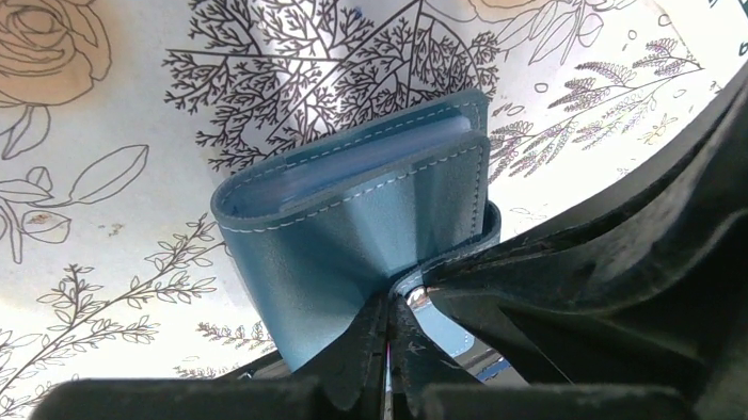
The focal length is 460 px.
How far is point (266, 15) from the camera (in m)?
0.10
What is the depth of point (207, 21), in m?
0.09
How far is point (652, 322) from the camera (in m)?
0.06
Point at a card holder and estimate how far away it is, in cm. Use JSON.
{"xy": [351, 212], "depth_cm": 11.2}
